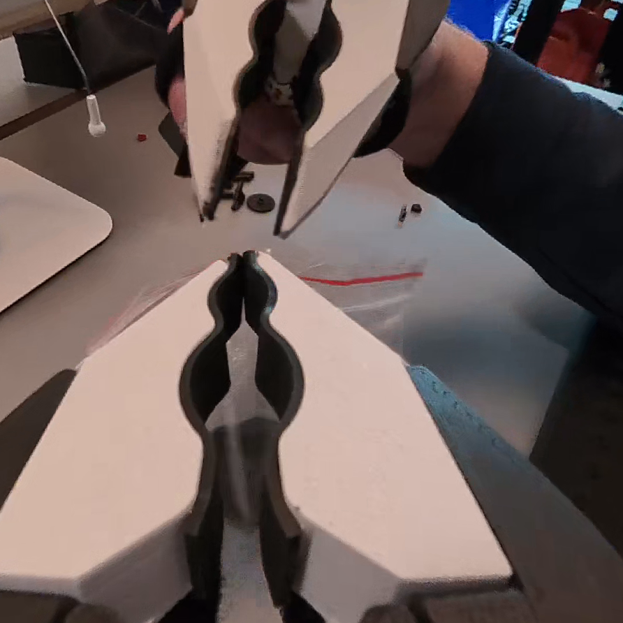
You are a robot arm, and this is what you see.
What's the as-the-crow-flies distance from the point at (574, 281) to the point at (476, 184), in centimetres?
8.3 cm.
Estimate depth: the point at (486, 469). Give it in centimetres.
8.0 cm.
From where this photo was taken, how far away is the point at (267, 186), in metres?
0.495 m.
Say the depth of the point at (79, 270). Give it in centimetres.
39.0 cm.
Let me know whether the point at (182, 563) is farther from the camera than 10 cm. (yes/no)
No.
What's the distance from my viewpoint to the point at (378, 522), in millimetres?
71 mm.
